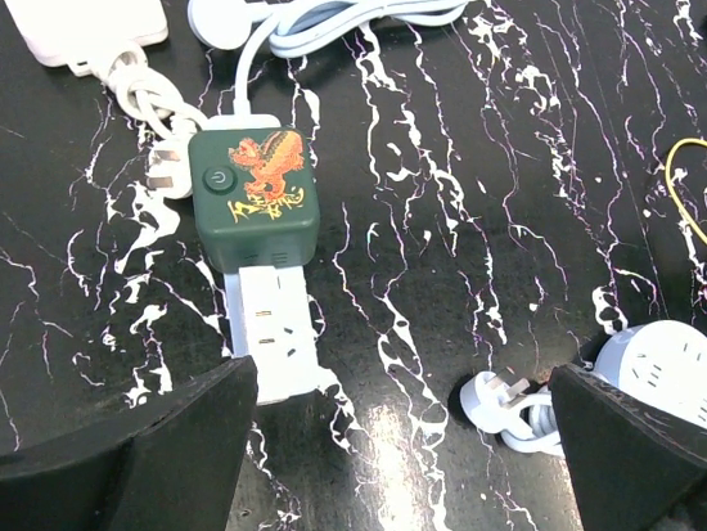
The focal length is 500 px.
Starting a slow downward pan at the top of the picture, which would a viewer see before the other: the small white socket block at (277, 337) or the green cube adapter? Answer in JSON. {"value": "the green cube adapter"}
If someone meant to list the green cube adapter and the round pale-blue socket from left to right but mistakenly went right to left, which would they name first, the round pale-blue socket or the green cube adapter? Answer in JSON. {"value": "the round pale-blue socket"}
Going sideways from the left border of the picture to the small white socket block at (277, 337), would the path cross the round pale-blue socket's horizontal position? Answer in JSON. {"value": "no"}
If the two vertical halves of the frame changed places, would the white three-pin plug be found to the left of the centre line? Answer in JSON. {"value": "yes"}
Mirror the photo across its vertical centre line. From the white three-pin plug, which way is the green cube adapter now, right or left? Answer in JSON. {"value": "right"}
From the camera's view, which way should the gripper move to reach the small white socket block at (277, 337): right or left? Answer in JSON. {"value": "left"}
